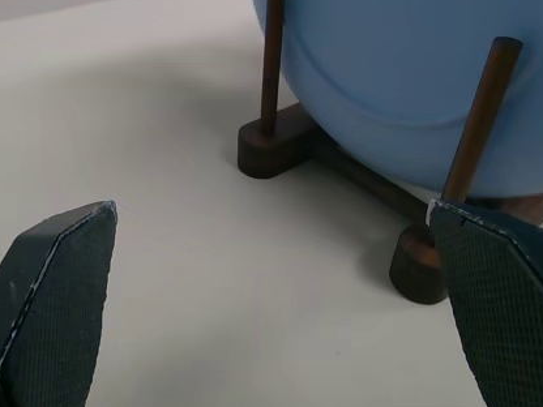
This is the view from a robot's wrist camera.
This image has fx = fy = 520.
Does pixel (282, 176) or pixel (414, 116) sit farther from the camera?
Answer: In terms of distance to the camera, between pixel (282, 176) and pixel (414, 116) the larger belongs to pixel (282, 176).
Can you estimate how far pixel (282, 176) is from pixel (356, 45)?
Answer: A straight line from pixel (356, 45) to pixel (282, 176) would be 7.7 centimeters long.
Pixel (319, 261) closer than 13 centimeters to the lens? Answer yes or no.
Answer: no
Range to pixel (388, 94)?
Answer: Along the camera's viewing axis, pixel (388, 94) is 19.3 centimeters out.
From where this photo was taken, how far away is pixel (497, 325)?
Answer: The z-distance from the camera to pixel (497, 325) is 8.2 centimeters.
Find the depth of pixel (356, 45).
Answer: Pixel (356, 45) is at a depth of 19.4 centimeters.
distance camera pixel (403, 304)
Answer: The camera is separated from pixel (403, 304) by 19.4 centimeters.
